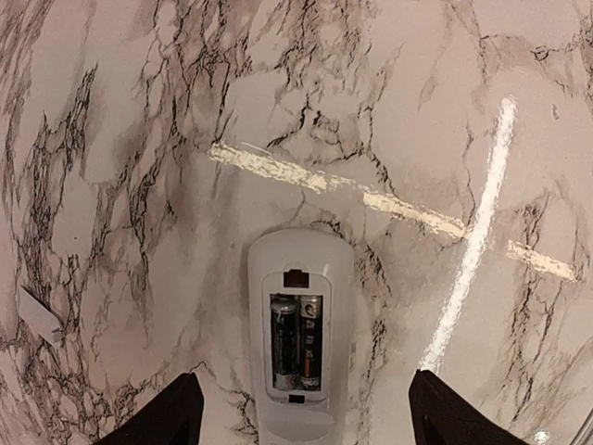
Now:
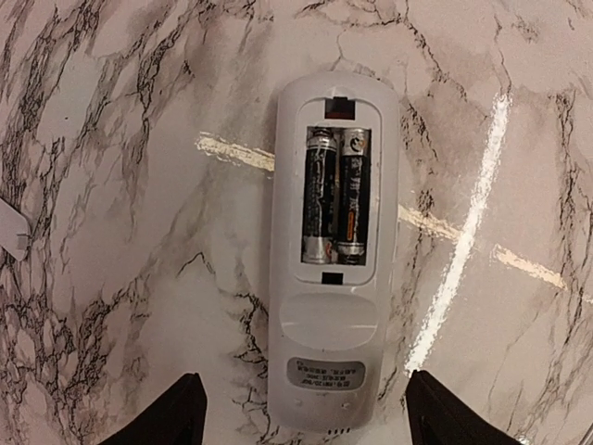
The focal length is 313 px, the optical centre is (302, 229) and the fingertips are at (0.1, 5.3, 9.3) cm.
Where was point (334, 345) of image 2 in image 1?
[301, 437]
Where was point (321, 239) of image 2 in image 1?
[285, 376]
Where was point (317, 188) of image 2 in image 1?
[280, 343]
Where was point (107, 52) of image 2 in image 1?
[98, 179]
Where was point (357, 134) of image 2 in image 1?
[310, 302]
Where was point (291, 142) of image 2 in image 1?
[259, 304]
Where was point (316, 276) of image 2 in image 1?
[284, 398]
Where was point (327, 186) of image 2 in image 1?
[288, 340]
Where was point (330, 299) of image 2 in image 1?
[296, 412]
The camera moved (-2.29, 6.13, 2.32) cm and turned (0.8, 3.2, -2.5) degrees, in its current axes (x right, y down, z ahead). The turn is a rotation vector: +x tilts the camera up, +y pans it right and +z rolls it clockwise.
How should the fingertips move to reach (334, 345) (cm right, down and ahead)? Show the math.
Same point in image 1: (301, 437)
Lens distortion: too large to triangulate
Estimated depth ≈ 10.2 cm
Right of the camera ≈ 1.1 cm
Down from the camera ≈ 4.0 cm
From the fingertips = (right, down, depth) − fingertips = (1.1, 4.0, 10.2) − (0.1, 5.3, 9.3) = (1.0, -1.3, 0.9) cm
Between the fingers? maybe
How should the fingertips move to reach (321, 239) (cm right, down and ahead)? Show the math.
Same point in image 1: (285, 376)
Lens distortion: too large to triangulate
Estimated depth ≈ 10.1 cm
Right of the camera = (x − centre x) × depth / focal length = (321 − 302) × 10.1 / 313 = 0.6 cm
Down from the camera = (y − centre y) × depth / focal length = (239 − 229) × 10.1 / 313 = 0.3 cm
From the fingertips = (right, down, depth) − fingertips = (0.6, 0.3, 10.1) − (0.1, 5.3, 9.3) = (0.5, -5.0, 0.8) cm
Between the fingers? no
